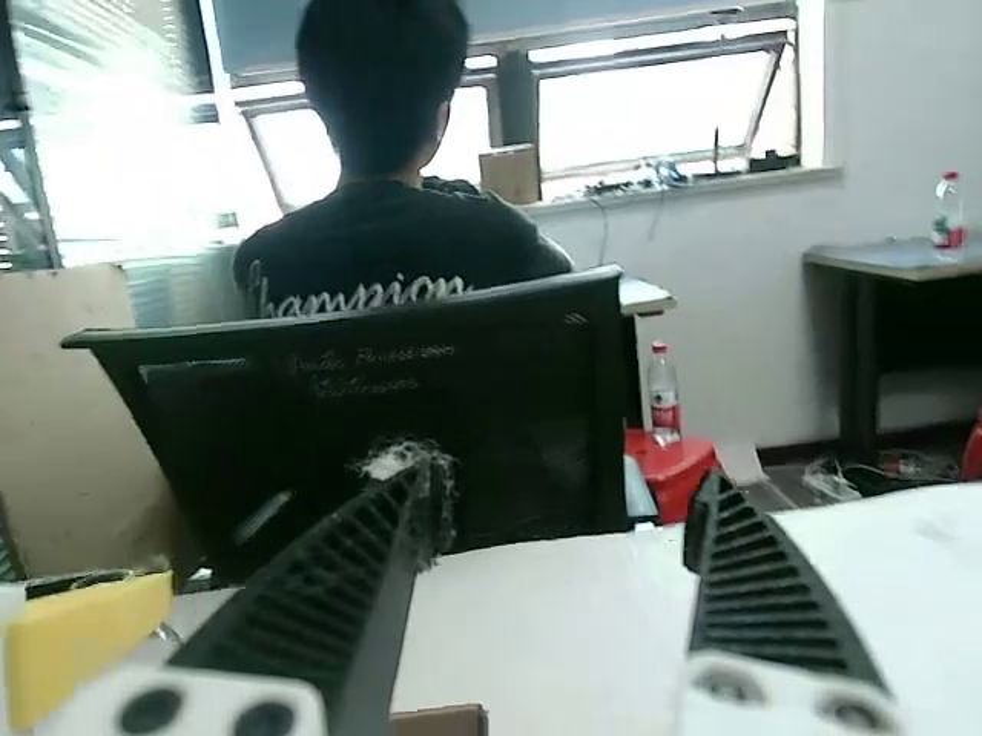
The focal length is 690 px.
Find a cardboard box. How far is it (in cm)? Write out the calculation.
Pixel: (510, 169)
Endpoints: (483, 178), (539, 173)
Span in the image = √((539 - 483)² + (178 - 173)²) = 56 px
Actual span ≈ 16.4 cm
Depth = focal length × actual span / span in the image = 690 × 16.4 / 56 = 202.1 cm
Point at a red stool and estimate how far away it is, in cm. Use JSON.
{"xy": [680, 468], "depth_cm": 146.1}
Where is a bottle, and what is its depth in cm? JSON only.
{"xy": [663, 384], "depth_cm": 154.1}
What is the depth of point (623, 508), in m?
0.736
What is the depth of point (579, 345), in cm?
63.9
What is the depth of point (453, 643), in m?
0.438
